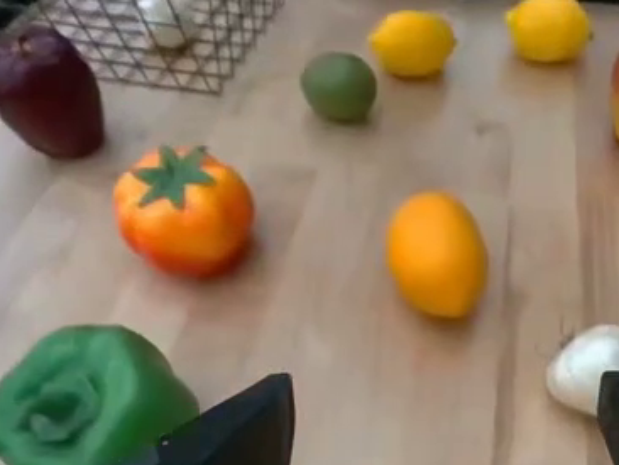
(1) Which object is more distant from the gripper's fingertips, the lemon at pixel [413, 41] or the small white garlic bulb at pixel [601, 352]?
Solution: The lemon.
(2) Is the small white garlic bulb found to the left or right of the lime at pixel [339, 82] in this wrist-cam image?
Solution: Right.
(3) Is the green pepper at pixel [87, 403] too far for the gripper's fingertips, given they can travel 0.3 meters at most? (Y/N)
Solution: N.
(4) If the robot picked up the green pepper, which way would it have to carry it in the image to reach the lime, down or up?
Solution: Up.
